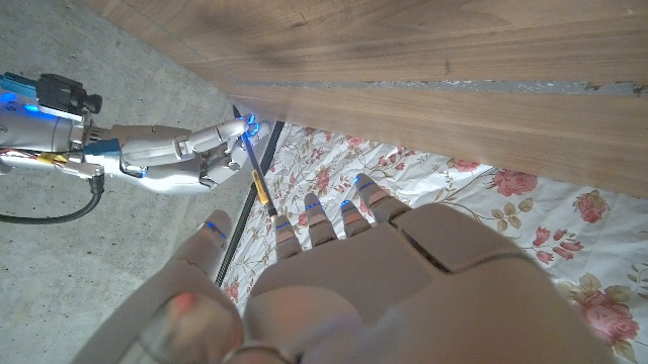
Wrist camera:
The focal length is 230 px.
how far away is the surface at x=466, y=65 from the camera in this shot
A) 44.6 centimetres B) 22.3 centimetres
B)
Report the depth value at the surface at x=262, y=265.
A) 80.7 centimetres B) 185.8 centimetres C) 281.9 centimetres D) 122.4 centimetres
A)
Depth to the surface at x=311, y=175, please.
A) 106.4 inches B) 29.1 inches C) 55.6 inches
B)
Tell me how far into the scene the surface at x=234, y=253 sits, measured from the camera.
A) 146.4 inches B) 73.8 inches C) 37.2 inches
C)
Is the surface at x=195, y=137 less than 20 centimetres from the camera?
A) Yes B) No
B)
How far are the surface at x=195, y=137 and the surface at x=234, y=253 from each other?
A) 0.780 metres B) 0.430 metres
A)
